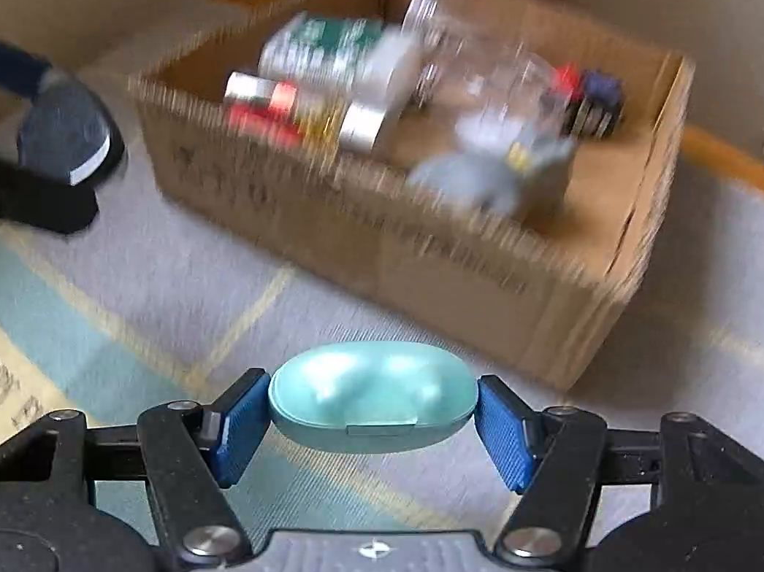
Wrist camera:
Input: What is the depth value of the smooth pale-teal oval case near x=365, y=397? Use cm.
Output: The camera is 12.2 cm from the smooth pale-teal oval case near x=365, y=397.
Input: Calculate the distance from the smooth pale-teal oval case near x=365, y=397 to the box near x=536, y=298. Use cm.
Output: Straight line: 9.6 cm.
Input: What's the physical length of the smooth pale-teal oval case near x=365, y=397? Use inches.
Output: Looks like 1.9 in.
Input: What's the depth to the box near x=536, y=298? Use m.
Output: The depth is 0.194 m.
